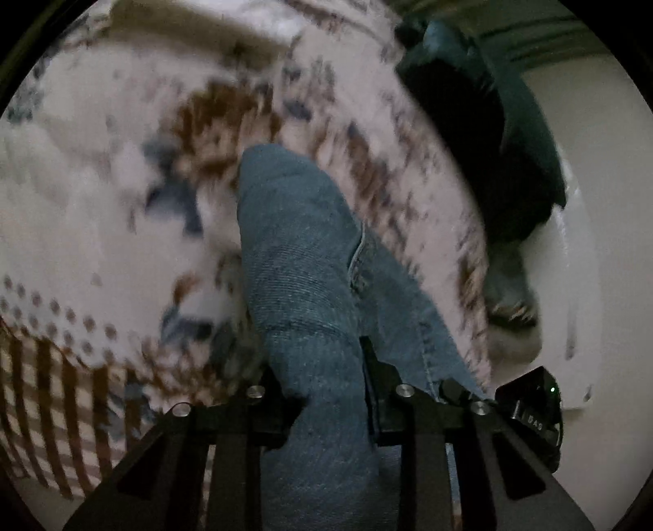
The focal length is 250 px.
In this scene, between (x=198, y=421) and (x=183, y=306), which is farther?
(x=183, y=306)

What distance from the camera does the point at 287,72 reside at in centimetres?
30.6

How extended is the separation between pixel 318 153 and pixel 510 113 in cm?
57.2

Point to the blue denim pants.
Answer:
(302, 261)

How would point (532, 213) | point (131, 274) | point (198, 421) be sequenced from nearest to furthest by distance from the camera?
point (198, 421), point (131, 274), point (532, 213)

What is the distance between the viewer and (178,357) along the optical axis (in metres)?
0.196

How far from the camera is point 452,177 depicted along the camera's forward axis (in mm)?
654

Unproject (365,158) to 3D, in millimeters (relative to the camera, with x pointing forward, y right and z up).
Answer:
(393, 62, 200)

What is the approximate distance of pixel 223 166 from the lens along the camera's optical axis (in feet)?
0.787

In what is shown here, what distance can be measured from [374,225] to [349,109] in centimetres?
23.2

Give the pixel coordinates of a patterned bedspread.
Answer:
(102,204)

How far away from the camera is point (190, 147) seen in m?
0.215

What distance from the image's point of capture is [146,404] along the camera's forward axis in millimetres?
166

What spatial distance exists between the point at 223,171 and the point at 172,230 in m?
0.086

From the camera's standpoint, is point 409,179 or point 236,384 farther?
point 409,179

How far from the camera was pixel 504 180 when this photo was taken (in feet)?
1.835

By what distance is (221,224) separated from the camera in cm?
23.7

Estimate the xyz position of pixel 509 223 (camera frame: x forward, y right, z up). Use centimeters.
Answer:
(65.1, 58.9, 17.1)

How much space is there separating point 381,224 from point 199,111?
0.316 m
